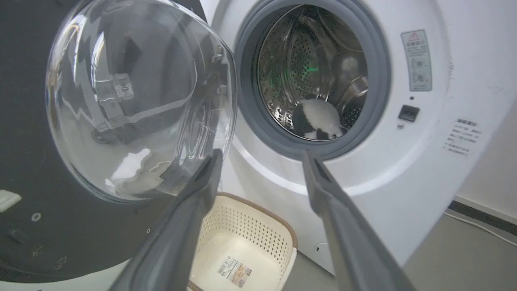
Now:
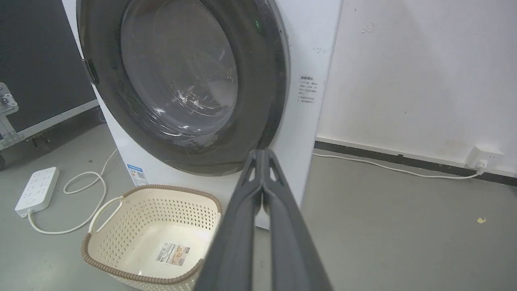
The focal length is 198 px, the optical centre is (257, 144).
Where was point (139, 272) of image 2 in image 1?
[199, 280]
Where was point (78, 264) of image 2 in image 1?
hidden
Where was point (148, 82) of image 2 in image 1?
[249, 94]
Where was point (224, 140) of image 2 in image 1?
hidden
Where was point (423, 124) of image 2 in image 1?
out of view
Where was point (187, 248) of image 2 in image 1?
[249, 270]
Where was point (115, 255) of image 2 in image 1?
hidden
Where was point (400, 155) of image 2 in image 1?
out of view
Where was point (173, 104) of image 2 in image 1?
[269, 119]
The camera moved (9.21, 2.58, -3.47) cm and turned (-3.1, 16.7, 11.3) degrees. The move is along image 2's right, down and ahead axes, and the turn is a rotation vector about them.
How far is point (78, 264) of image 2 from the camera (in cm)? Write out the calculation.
In image 1: hidden, so can't triangulate
Depth ~ 53.3 cm
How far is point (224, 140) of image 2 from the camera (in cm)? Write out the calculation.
In image 1: hidden, so can't triangulate
Depth ~ 42.6 cm
